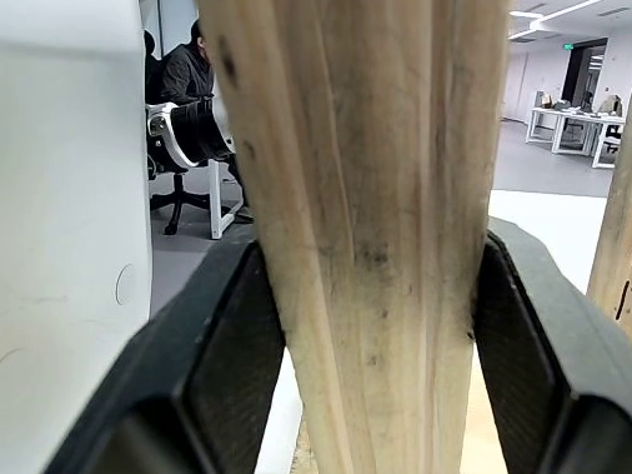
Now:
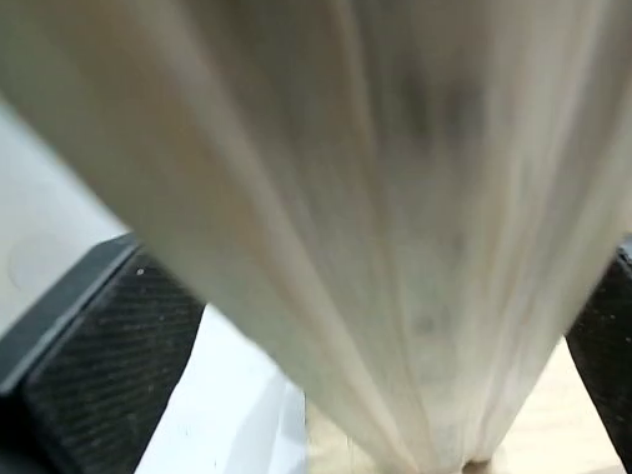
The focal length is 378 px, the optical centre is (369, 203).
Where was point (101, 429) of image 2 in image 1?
on the gripper
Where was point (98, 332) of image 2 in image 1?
on the gripper
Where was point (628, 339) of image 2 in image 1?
on the gripper
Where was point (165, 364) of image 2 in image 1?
on the gripper
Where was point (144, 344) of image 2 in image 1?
on the gripper
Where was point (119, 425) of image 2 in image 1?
on the gripper
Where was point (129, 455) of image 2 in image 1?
on the gripper
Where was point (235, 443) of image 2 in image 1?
out of view
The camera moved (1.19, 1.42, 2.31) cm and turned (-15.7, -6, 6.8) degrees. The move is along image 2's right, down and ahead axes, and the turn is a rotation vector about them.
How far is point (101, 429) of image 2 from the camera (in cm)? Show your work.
Match in image 1: it moves with the camera, so can't triangulate
Depth by eye: about 5.9 cm
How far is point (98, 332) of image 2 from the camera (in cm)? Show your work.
Match in image 1: it moves with the camera, so can't triangulate
Depth by eye: about 5.8 cm
